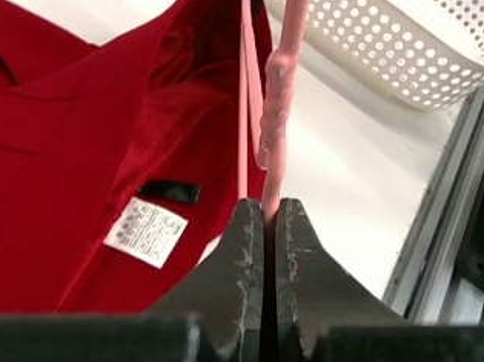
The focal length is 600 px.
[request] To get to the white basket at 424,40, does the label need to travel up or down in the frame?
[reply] up
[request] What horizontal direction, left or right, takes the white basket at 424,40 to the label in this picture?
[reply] left
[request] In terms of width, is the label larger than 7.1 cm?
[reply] No.
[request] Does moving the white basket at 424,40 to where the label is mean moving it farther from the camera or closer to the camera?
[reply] closer
